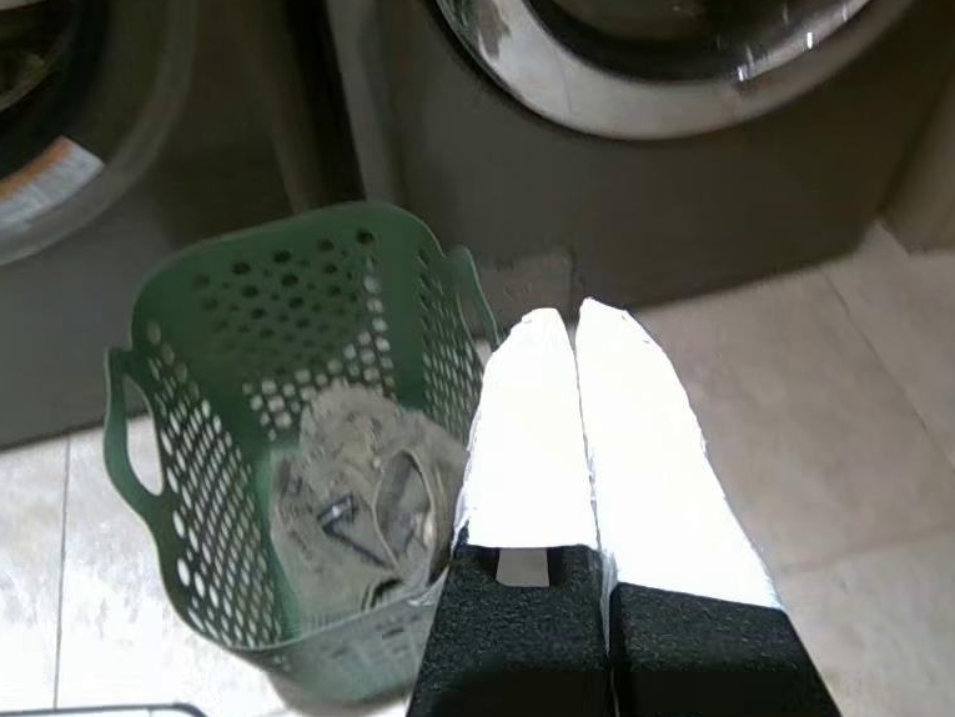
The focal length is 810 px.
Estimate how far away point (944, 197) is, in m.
1.051
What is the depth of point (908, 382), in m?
1.014
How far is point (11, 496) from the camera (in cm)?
93.3
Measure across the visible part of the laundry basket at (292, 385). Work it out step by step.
Real size ≈ 40.3 cm
Opposite edges: (231, 651), (334, 206)
Size in the image = √((334 - 231)² + (651 - 206)²) = 457 px
